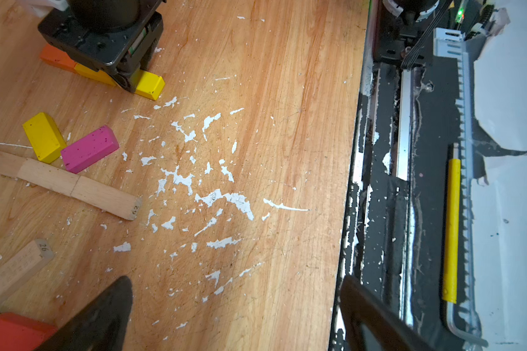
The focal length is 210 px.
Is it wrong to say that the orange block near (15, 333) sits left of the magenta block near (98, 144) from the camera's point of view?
No.

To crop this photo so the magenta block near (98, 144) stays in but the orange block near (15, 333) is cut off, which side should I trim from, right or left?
Left.

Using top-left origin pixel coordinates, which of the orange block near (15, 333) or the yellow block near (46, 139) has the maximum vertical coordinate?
The orange block.

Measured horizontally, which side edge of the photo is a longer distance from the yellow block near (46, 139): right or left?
Right.

